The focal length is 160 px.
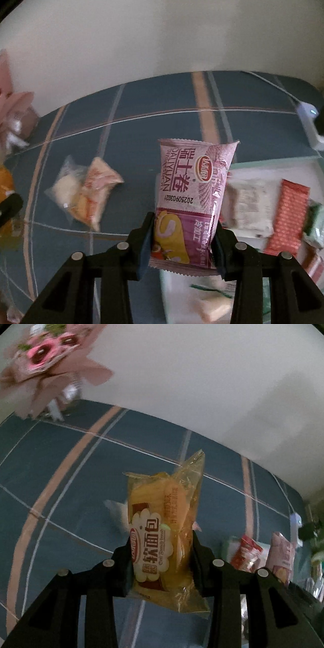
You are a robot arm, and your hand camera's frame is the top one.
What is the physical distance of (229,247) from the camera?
6.8cm

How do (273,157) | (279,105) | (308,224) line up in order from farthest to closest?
(279,105), (273,157), (308,224)

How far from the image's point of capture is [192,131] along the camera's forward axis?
10.77 inches

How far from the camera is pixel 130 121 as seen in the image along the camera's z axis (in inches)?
12.50

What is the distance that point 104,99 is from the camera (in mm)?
385

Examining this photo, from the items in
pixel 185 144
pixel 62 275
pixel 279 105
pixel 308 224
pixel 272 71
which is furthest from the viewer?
pixel 272 71

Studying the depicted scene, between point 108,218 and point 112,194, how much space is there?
3.9 cm

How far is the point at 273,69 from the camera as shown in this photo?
0.32 m

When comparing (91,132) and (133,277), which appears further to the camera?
(91,132)

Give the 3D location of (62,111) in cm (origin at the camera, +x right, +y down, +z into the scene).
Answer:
(-33.0, -17.0, 42.4)

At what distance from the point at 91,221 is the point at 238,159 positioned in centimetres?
24.8

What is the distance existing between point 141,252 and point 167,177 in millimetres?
50

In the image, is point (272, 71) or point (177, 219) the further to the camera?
point (272, 71)

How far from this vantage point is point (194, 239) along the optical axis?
0.08 m

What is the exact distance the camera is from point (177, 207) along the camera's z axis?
0.294 ft

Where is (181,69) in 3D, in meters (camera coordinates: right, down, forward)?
(0.047, -0.251, 0.370)

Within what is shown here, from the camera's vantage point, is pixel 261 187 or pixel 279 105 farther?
pixel 279 105

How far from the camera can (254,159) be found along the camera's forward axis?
0.23 metres

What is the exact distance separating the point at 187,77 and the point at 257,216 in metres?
0.35

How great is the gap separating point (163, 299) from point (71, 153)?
1.085 ft

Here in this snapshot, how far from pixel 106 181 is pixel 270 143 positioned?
0.28 metres

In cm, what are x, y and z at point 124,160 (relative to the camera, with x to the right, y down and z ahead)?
(-6.6, -0.3, 27.3)

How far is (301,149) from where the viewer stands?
0.21m
